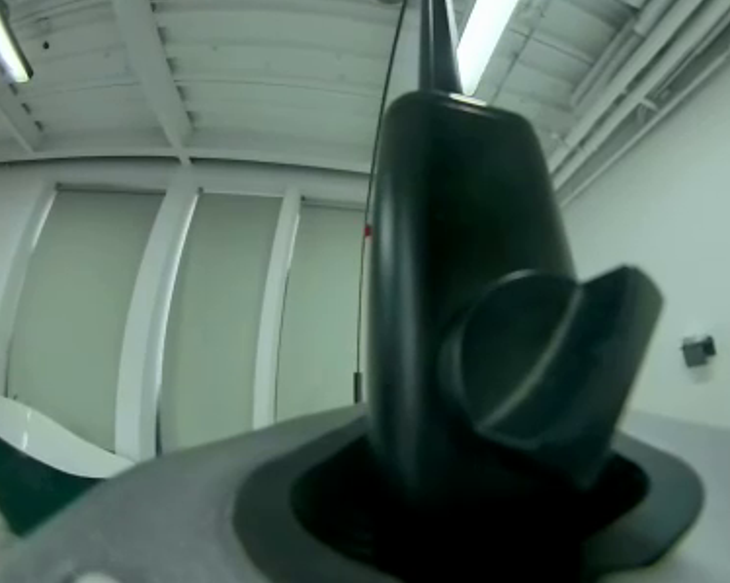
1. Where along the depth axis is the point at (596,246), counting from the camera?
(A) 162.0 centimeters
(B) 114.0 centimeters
(A)
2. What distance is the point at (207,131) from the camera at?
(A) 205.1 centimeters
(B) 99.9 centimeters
(A)
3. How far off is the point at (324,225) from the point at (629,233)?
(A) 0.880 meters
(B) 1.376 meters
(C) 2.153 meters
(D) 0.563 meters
(C)
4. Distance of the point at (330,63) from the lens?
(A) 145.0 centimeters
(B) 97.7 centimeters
(A)
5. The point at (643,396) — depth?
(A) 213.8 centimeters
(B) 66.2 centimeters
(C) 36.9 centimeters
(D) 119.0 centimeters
(D)
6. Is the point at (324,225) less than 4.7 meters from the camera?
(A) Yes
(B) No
(A)
